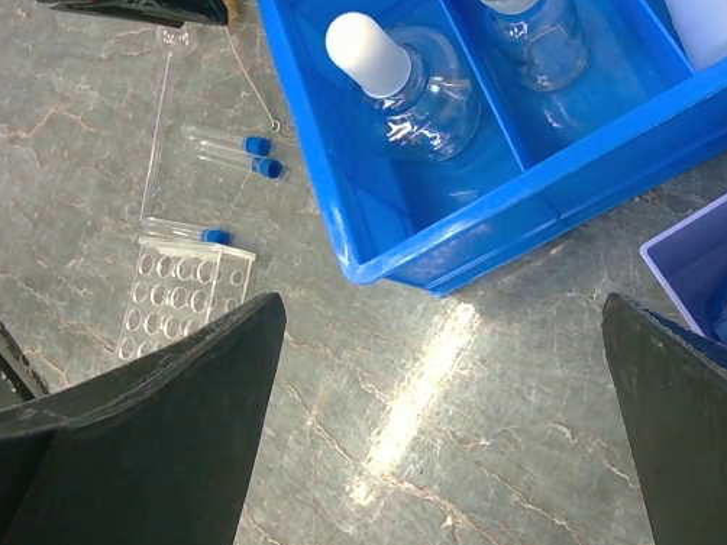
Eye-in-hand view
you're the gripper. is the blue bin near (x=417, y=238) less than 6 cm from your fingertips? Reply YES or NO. NO
